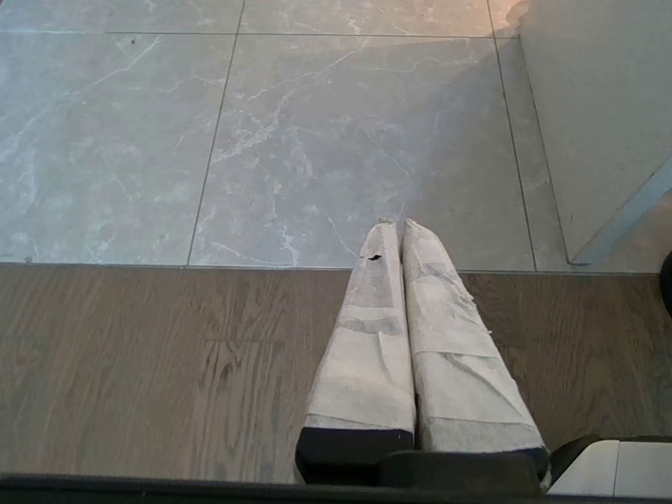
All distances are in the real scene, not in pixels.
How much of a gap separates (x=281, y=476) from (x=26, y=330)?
483mm

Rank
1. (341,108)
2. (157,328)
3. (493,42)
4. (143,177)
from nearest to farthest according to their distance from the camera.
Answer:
1. (157,328)
2. (143,177)
3. (341,108)
4. (493,42)

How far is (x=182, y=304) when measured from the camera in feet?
2.536

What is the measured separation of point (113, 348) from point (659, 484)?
2.433 feet

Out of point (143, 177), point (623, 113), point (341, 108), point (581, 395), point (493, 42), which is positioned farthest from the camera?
point (493, 42)

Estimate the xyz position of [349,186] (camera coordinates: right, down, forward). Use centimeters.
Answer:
(2.6, -12.5, 88.0)

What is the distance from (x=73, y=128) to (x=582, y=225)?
1004mm

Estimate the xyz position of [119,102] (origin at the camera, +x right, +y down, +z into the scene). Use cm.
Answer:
(-46.6, -32.1, 99.9)

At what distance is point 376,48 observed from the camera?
1.066 metres

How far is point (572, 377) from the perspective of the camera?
2.292 ft

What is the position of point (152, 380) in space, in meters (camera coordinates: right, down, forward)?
(-0.285, 0.200, 0.715)

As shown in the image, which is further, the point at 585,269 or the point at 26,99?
the point at 26,99

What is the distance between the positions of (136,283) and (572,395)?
2.415 feet

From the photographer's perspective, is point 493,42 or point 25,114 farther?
point 493,42

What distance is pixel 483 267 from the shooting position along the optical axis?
79.2 cm

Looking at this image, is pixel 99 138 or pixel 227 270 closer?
pixel 227 270

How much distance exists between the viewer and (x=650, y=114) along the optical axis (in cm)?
56.6

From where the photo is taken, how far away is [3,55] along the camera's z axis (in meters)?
1.074

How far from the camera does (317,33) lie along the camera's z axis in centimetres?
109.4

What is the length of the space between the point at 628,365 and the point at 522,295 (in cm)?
19.4

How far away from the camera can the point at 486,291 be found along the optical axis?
77.0 centimetres

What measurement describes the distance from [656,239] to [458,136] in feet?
1.375

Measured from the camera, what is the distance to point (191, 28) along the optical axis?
1112mm
